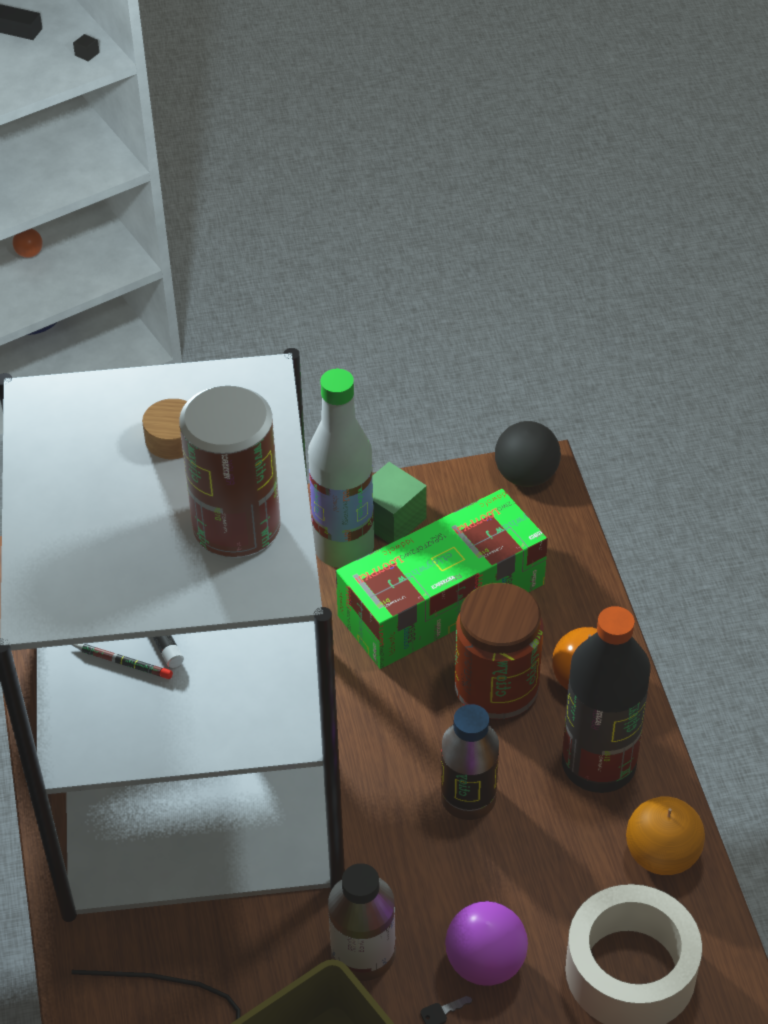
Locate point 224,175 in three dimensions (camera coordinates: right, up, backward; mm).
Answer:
(-264, 556, -3335)

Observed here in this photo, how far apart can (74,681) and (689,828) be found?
0.53 meters

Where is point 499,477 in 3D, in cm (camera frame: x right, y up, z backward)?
(11.8, 3.5, -206.1)

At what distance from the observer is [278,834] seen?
69.88 inches

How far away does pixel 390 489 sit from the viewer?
1.99m

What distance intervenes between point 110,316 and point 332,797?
1.60 metres

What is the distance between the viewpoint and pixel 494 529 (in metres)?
1.92

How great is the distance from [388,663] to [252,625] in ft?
1.49

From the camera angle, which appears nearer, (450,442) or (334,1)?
(450,442)

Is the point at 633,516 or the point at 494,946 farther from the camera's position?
the point at 633,516

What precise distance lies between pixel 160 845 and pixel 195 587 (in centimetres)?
37.9

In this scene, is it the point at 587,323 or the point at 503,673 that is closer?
the point at 503,673

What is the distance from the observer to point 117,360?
3.03 metres

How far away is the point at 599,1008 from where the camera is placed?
1.65 metres

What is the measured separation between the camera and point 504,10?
3630mm

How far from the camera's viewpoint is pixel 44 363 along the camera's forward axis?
3028 millimetres

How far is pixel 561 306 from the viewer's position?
122.74 inches
